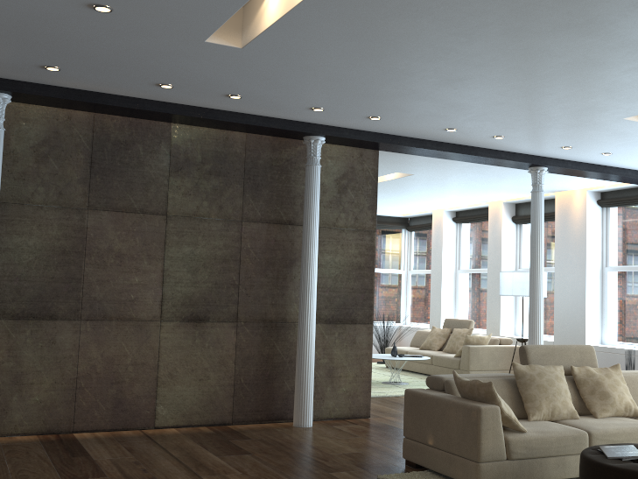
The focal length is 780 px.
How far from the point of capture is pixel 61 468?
18.8 ft

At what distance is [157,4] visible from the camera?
184 inches

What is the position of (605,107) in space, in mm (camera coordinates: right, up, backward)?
(2470, 1140, -6547)

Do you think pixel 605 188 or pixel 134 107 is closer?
pixel 134 107

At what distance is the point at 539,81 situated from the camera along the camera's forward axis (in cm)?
588

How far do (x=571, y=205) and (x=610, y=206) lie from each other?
62 centimetres

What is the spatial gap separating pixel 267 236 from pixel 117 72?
2408 mm

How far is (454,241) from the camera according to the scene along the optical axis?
15.2 metres

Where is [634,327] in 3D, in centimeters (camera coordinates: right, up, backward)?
(457, -128, -1101)

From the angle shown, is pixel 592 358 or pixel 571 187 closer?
pixel 592 358

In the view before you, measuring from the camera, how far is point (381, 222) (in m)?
16.5

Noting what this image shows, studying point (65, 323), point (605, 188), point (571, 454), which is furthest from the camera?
point (605, 188)

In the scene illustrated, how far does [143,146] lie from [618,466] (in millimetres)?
5014

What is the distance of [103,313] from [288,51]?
126 inches

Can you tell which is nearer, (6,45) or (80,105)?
(6,45)

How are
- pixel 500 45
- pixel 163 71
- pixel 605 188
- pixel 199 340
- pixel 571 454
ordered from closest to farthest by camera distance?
1. pixel 500 45
2. pixel 571 454
3. pixel 163 71
4. pixel 199 340
5. pixel 605 188

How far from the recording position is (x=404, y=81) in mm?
6064

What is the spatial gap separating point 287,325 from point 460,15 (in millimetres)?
4234

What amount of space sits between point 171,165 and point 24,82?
1518 millimetres

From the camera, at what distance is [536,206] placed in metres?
9.08

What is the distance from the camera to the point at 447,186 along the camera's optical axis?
38.5 feet

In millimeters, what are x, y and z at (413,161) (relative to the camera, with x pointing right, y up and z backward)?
(1190, 980, -9690)

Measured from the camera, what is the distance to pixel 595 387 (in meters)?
6.29
